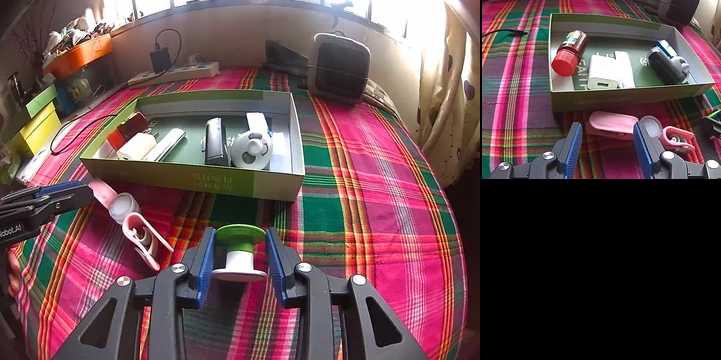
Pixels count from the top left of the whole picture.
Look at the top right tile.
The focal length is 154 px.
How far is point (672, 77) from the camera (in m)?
0.197
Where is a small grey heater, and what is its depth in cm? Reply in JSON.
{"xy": [679, 3], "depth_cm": 33.7}
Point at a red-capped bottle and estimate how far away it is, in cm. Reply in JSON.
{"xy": [570, 54], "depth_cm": 16.1}
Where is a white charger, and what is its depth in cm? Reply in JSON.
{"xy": [602, 74], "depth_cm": 16.5}
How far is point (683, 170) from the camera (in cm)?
6.3
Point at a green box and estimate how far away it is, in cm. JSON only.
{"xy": [627, 97], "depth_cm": 15.5}
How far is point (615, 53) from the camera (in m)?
0.213
